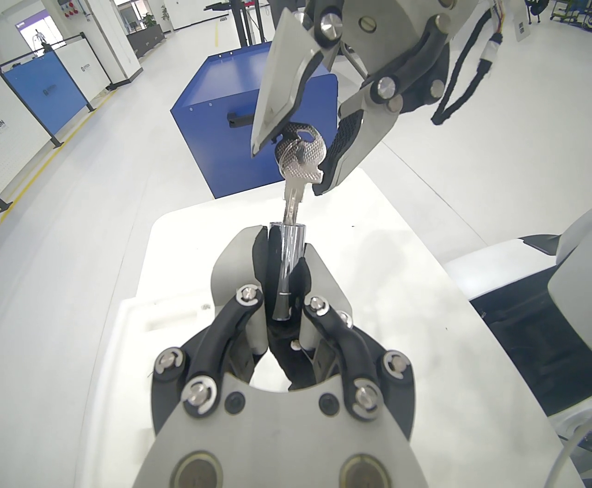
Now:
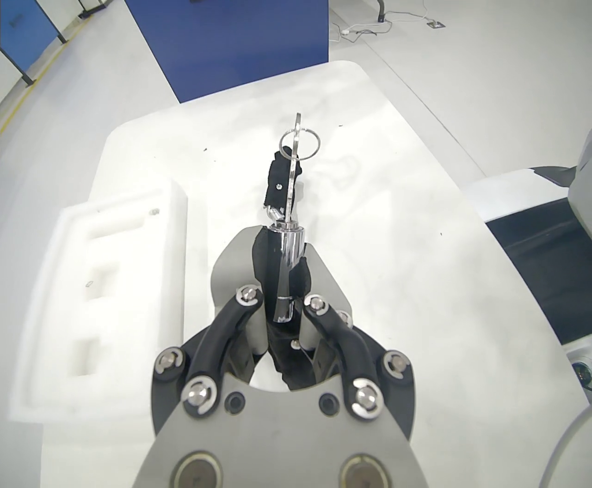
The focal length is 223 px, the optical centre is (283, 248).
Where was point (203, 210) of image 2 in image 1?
hidden
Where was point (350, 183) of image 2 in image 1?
[365, 280]
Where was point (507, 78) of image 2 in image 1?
[489, 145]
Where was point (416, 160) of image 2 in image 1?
[418, 259]
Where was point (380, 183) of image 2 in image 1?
[390, 280]
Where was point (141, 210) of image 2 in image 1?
[194, 305]
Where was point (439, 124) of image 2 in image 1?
[431, 190]
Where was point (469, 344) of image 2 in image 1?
[474, 428]
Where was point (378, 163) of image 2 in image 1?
[387, 262]
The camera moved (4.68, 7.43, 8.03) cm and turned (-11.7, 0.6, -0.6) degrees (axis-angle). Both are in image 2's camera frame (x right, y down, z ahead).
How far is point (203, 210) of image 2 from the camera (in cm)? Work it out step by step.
Match in image 1: hidden, so can't triangulate
Estimated depth ≈ 34.9 cm
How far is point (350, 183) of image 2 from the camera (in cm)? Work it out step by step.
Match in image 1: (365, 280)
Lens distortion: small
Without the rotation = (365, 280) rotated by (11.7, -0.6, 0.6) degrees = (362, 235)
Parallax in y = 235 − 183 = 52 px
Pixels from centre = 235 − 248 = -13 px
Depth = (focal length × move down − pixels from centre × move ahead) ÷ parallax = (223 × 7.43 − (-13) × 8.03) ÷ 52 = (1656.89 − (-104.39)) ÷ 52 = 1761.28 ÷ 52 = 33.9 cm
